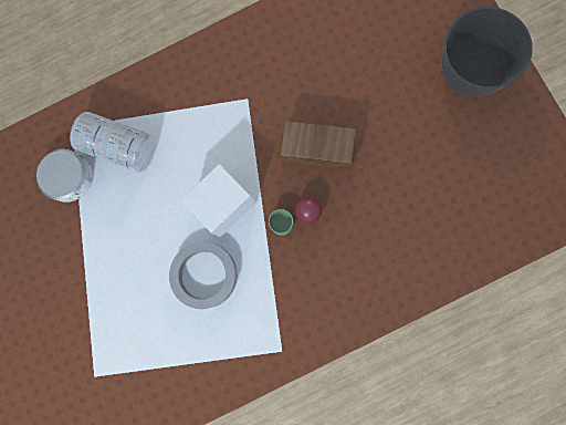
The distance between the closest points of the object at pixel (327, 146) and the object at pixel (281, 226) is 0.083 meters.
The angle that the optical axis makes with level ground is 81°.
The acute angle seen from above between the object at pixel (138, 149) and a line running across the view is 21°.
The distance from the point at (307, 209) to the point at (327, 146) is 0.103 meters.
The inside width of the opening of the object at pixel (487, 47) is 0.124 meters.
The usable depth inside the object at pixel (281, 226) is 0.027 meters.
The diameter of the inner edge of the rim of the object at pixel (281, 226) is 0.036 meters.
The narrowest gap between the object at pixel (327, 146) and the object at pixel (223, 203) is 0.079 meters.
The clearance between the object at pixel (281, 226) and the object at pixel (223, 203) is 0.035 meters.
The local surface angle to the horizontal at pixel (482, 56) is 0°.
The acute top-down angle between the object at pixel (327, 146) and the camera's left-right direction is 8°.
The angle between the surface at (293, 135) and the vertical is 90°.
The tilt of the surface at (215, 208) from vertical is 90°.
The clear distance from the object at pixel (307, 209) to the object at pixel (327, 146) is 0.056 meters.
